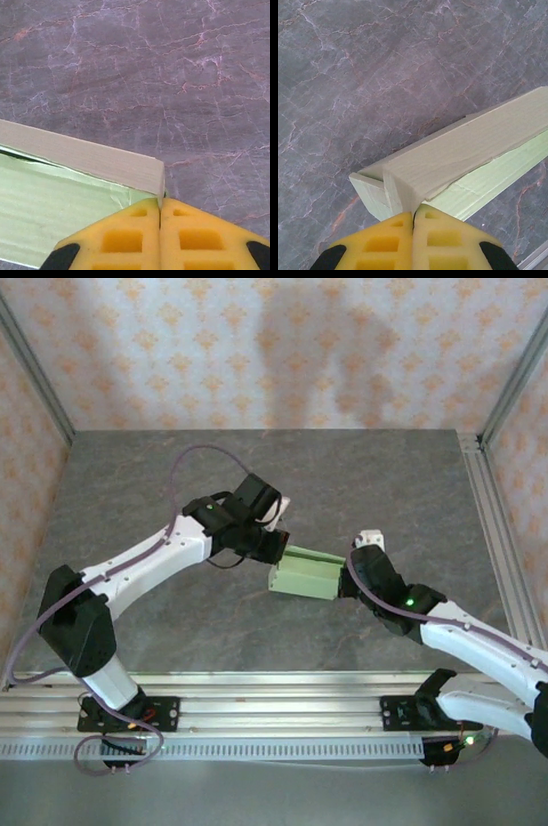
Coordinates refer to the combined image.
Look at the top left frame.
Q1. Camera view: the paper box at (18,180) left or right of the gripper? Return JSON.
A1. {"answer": "left"}

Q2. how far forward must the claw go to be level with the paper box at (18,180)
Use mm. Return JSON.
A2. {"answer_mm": 19}

